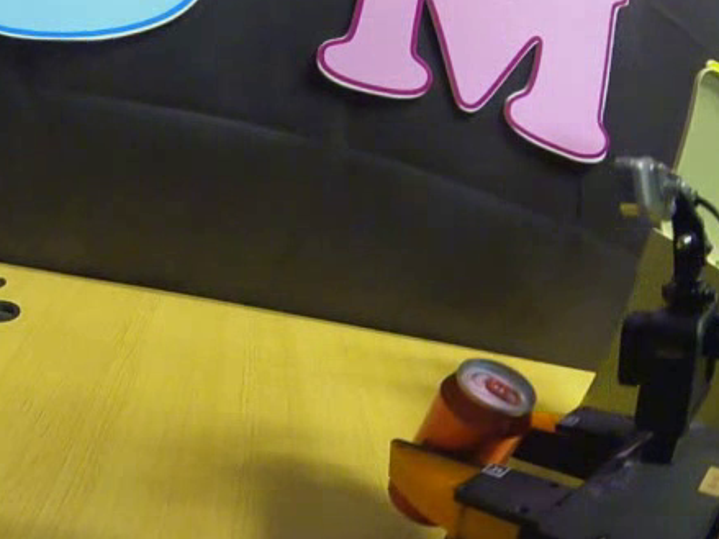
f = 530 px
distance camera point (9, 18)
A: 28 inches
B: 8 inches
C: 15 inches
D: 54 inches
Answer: C
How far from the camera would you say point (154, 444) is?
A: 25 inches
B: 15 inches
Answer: B
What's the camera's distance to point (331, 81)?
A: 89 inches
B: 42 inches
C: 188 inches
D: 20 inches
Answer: D
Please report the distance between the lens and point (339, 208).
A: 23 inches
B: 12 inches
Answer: A
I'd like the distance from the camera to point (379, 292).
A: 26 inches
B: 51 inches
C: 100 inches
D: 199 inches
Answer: A
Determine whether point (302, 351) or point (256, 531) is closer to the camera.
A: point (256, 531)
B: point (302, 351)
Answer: A
